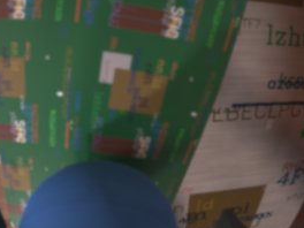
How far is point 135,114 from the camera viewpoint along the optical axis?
106 millimetres

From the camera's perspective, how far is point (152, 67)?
0.319ft

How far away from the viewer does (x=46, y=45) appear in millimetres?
88

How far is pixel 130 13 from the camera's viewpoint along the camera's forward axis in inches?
3.41

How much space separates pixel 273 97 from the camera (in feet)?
0.71

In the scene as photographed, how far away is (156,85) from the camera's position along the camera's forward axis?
10.1 cm

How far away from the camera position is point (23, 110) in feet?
0.32

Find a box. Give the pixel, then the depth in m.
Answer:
(105, 46), 0.091 m

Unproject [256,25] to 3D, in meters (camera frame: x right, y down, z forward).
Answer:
(0.083, -0.071, 0.185)

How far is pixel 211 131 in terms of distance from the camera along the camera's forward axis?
0.23 metres
